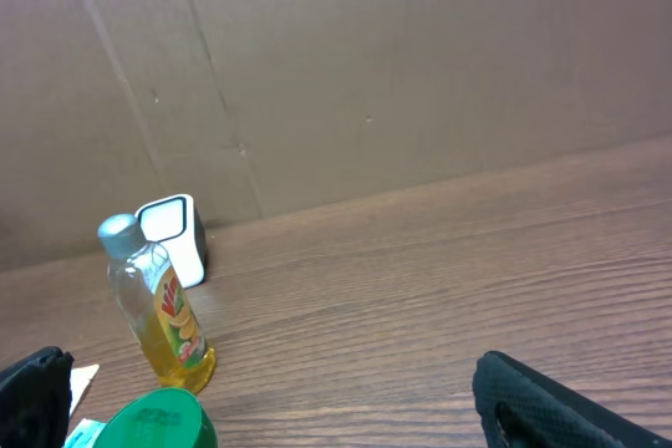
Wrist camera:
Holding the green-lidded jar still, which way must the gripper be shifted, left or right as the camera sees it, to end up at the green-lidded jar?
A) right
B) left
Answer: B) left
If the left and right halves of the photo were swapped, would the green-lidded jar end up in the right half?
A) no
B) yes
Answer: B) yes
